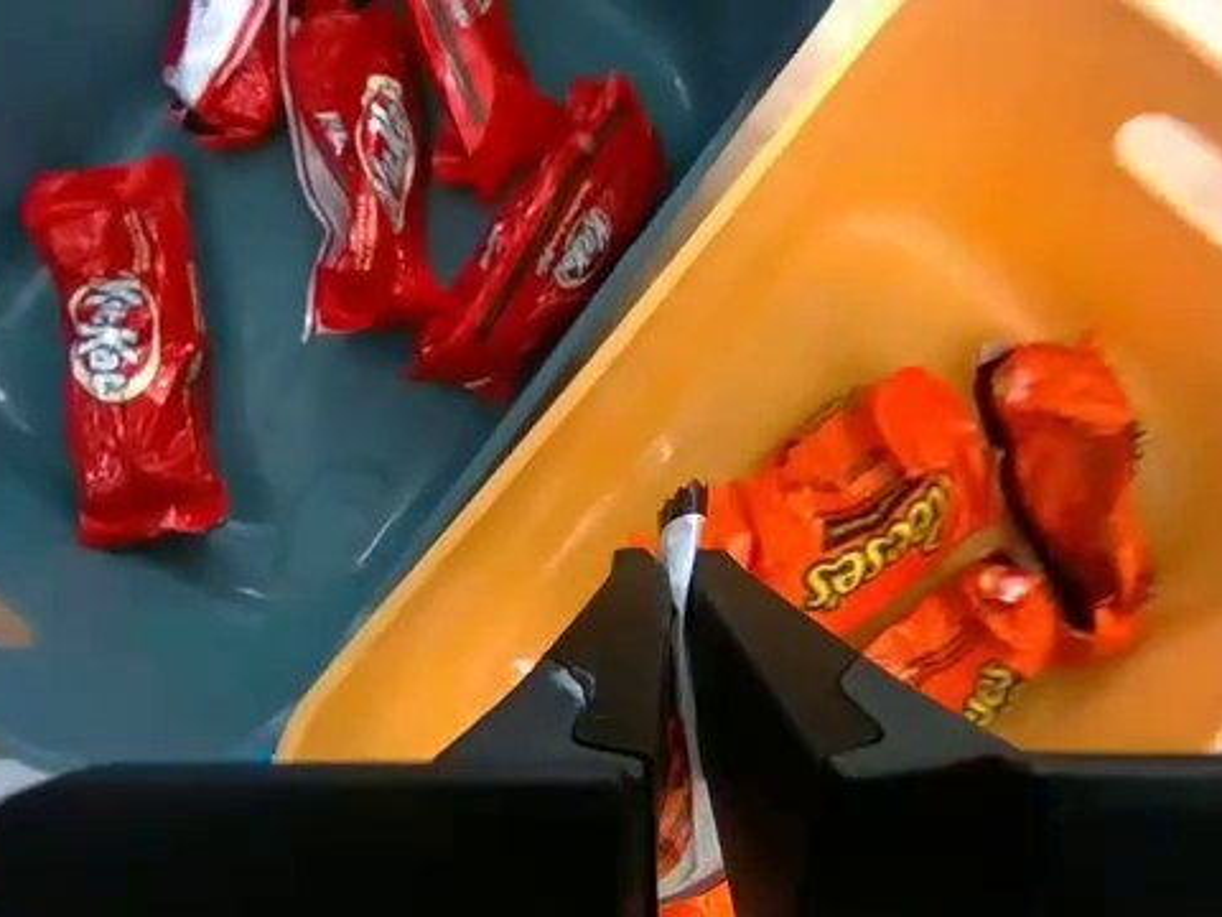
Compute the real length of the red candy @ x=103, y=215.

87mm

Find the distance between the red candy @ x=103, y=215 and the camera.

189mm

